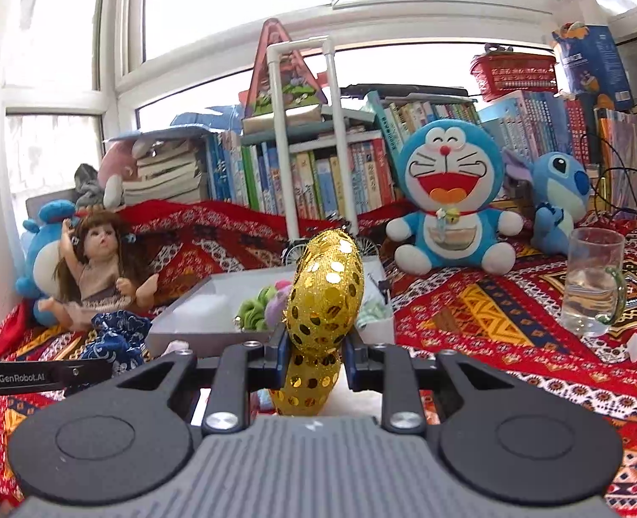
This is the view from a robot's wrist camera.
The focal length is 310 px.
Checking: how far is the Doraemon plush at (448, 197) from my camera right now, in meters?
Approximately 0.43 m.
Order the point at (559, 201) and the gold sequin bow at (325, 290) by distance to the camera: which is closest?
Looks like the gold sequin bow.
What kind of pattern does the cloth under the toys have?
It has a busy pattern of geometric shapes and decorative bands.
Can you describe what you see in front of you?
A shiny gold sequined item is between my gripper's jaws, with plush toys, a doll, a glass mug and rows of books around a patterned cloth by some windows.
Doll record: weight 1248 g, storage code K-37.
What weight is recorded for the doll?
The doll's recorded weight is 1248 g.
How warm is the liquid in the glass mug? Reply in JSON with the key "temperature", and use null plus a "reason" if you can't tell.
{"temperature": null, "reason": "The temperature of the liquid can't be told from a photo."}
